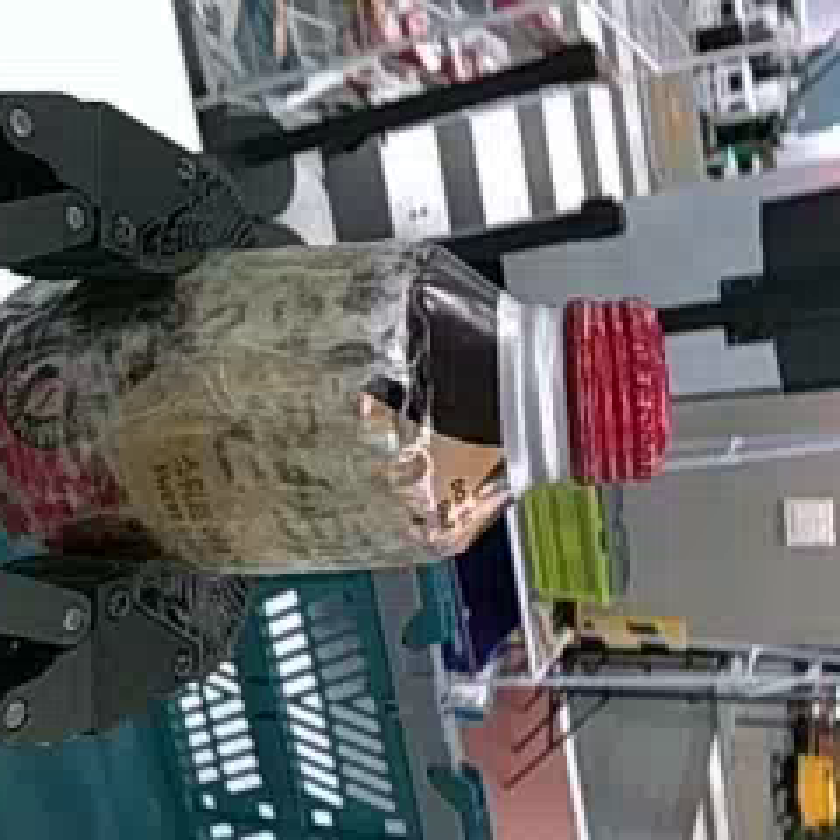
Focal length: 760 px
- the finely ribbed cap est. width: 2.1 centimetres
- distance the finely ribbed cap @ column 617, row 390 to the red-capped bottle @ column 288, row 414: 6.2 centimetres
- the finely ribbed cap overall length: 3.7 centimetres
